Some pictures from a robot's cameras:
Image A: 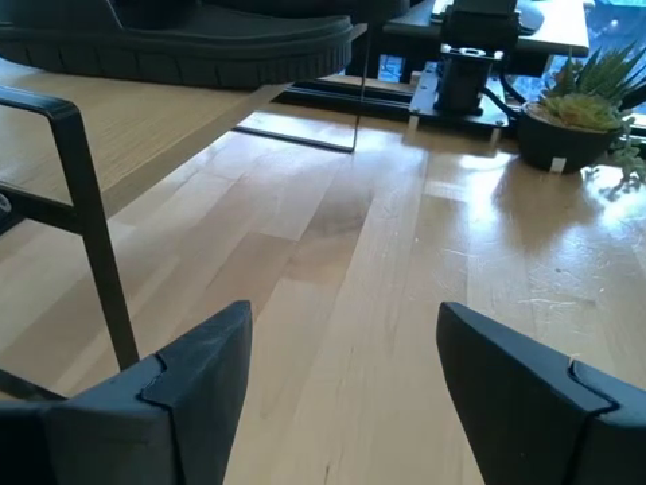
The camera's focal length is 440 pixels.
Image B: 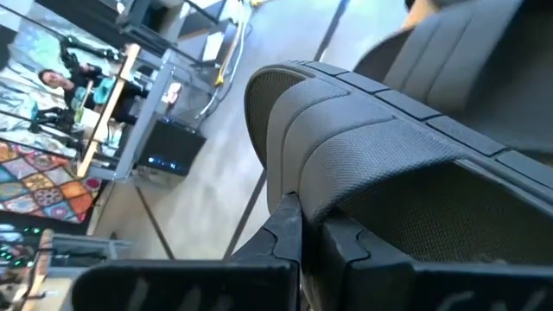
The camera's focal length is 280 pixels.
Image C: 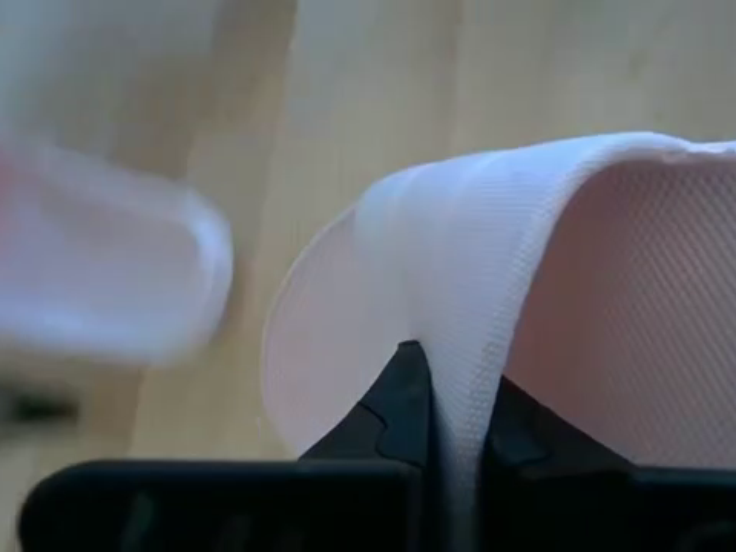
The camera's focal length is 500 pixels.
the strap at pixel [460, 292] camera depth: 89 millimeters
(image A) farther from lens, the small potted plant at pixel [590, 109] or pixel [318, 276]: The small potted plant at pixel [590, 109]
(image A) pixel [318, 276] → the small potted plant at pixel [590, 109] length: 358 millimeters
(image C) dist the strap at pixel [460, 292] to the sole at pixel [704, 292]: 76 millimeters
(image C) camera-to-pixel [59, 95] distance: 274 millimeters
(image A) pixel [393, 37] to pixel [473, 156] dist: 412 millimeters
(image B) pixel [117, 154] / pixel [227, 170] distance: 1278 millimeters
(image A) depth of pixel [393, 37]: 838 millimeters
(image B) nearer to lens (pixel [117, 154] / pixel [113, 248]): Pixel [117, 154]
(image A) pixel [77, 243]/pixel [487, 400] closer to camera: Pixel [487, 400]
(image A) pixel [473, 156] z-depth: 545 millimeters
